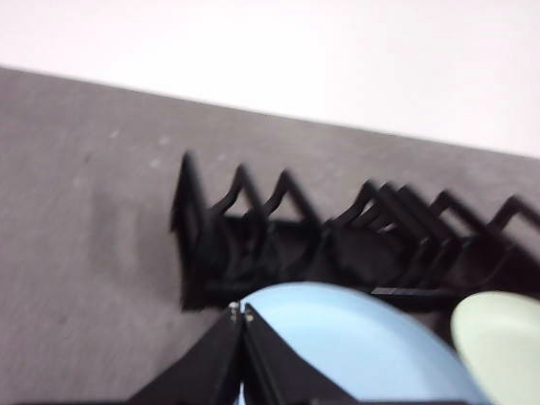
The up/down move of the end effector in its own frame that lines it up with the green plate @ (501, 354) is 16.6 cm down.
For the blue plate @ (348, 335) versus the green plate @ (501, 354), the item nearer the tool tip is the blue plate.
